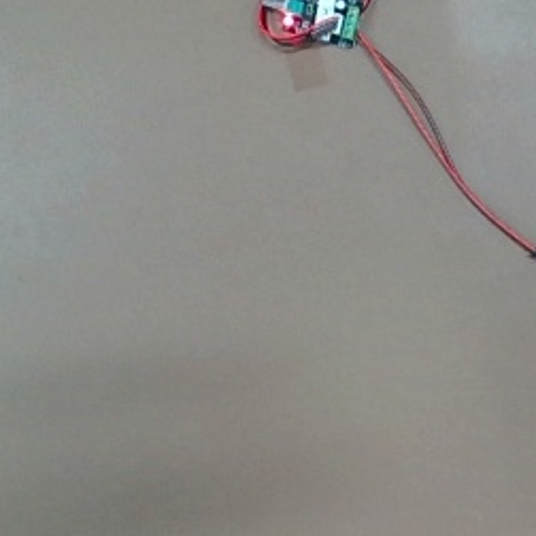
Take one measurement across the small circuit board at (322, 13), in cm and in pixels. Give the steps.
True size ≈ 4.9 cm
Endpoints: (285, 3), (357, 23)
Size in the image = √((357 − 285)² + (23 − 3)²) = 75 px
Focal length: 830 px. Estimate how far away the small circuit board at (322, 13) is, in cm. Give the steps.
Distance from the camera = focal length × true size / size in the image = 830 × 4.9 / 75 = 54.2 cm
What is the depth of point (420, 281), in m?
0.582
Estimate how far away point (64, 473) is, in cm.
61.1
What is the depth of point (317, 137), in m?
0.567
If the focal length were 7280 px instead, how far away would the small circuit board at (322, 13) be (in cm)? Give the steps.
Distance from the camera = focal length × true size / size in the image = 7280 × 4.9 / 75 = 475.6 cm
